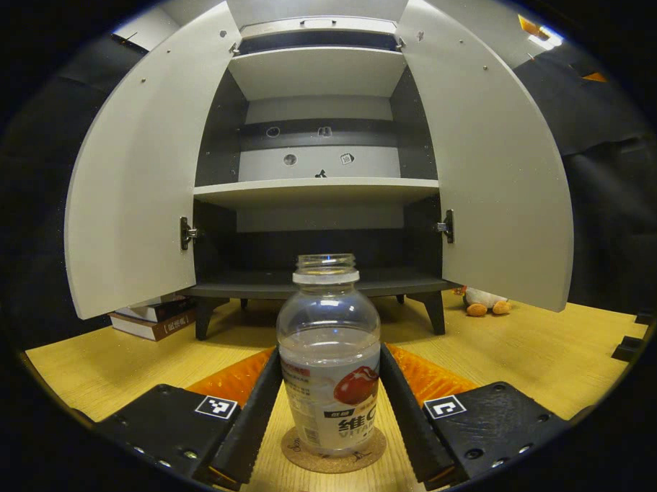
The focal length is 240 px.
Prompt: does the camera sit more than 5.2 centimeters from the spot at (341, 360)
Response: Yes

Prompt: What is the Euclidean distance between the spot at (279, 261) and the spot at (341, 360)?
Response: 54.6 centimeters

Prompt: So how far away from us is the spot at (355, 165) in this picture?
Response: 62.8 centimeters

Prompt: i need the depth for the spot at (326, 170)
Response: 62.7 centimeters

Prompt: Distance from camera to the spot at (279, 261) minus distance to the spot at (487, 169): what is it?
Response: 39.3 centimeters

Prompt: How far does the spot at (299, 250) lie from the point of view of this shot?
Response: 62.8 centimeters

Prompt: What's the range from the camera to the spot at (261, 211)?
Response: 60.5 centimeters

